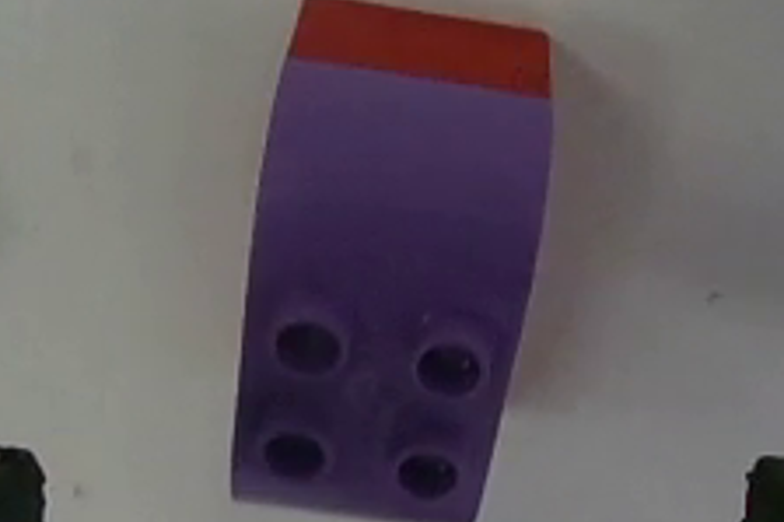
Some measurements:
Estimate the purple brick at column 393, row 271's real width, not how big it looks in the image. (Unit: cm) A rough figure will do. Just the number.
3
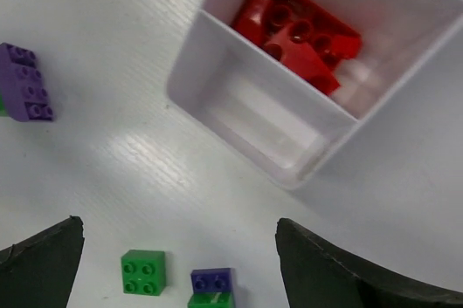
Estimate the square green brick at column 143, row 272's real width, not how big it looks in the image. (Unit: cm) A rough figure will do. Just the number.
3
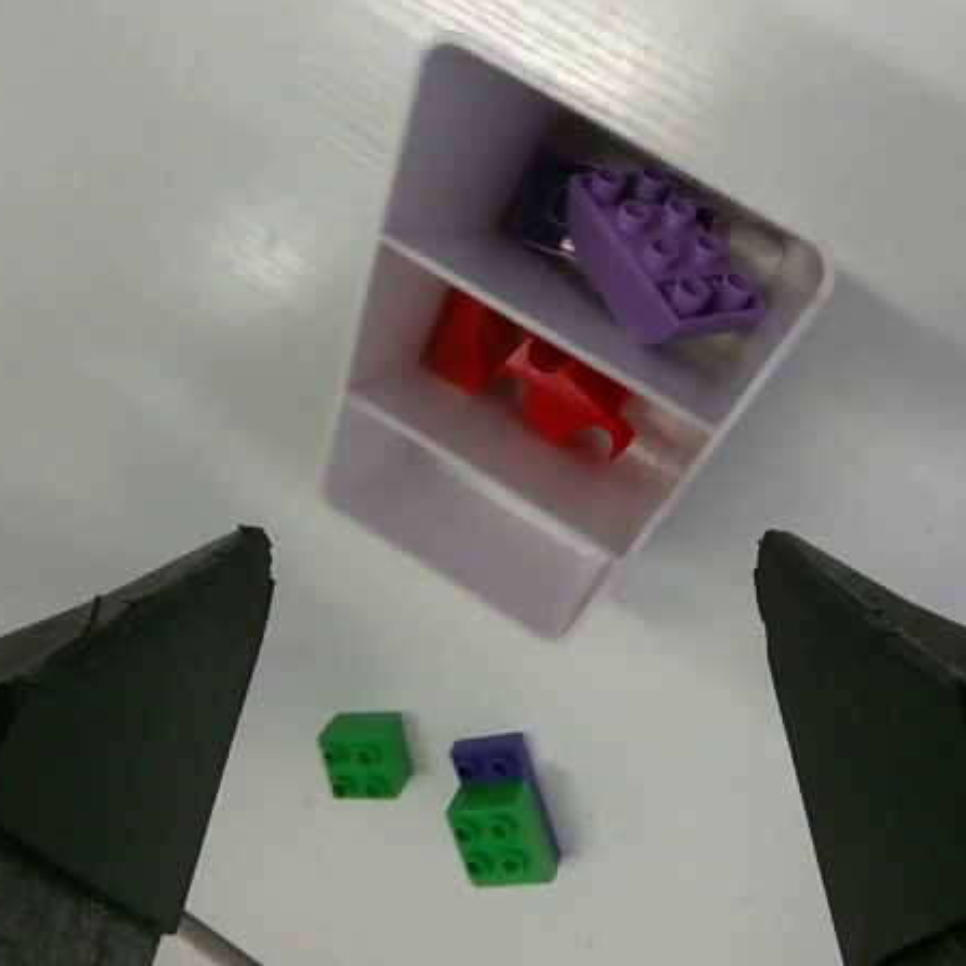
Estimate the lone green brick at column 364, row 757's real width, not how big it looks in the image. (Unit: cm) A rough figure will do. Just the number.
4
